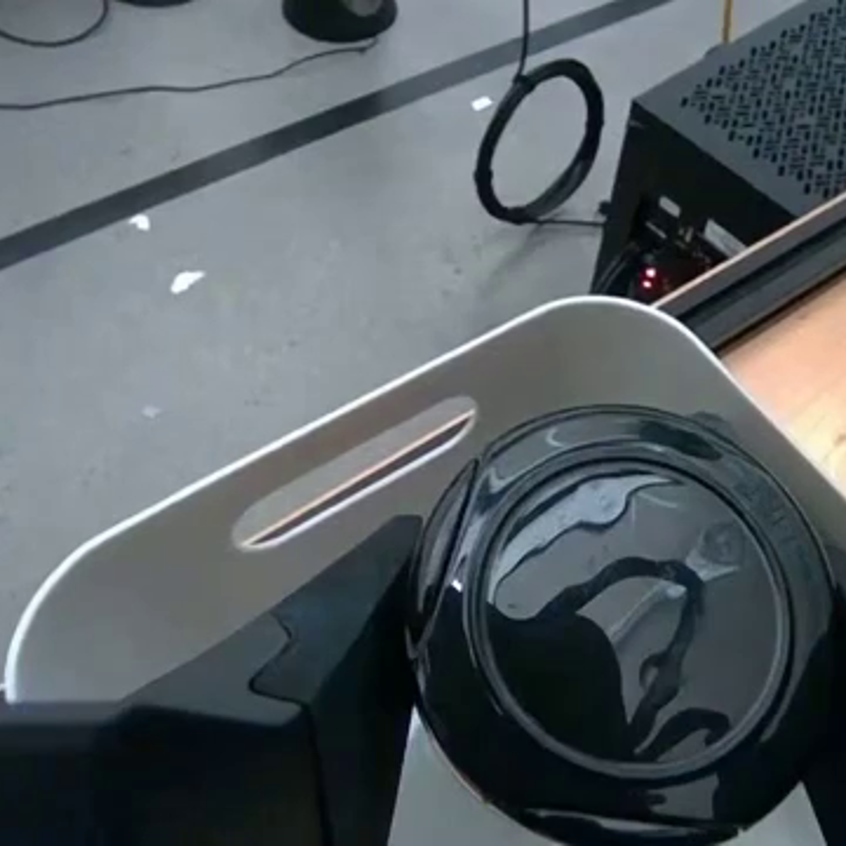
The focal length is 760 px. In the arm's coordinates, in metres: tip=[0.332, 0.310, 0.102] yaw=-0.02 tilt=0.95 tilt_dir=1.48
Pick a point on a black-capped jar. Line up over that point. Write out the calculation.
Black-capped jar: at (619, 616)
Spot straight below the gripper: (583, 563)
Gap right in the image ≈ -0.002 m
Gap up in the image ≈ -0.017 m
Image right, in the arm's axes = (cos(yaw), sin(yaw)) = (cos(-0.02), sin(-0.02)) = (1.000, -0.020)
Image up, in the arm's axes = (-sin(yaw), cos(yaw)) = (0.020, 1.000)
Move = gap right · image right + gap up · image up = -0.002 · (1.000, -0.020) + (-0.017) · (0.020, 1.000) = (-0.002, -0.017) m
Target = tip + move = (0.332, 0.310) + (-0.002, -0.017) = (0.330, 0.293) m
Distance to move = √((-0.002)² + (-0.017)²) = 0.017 m
Lined up before the move (within 0.02 m)? 0.017 < 0.02, so yes
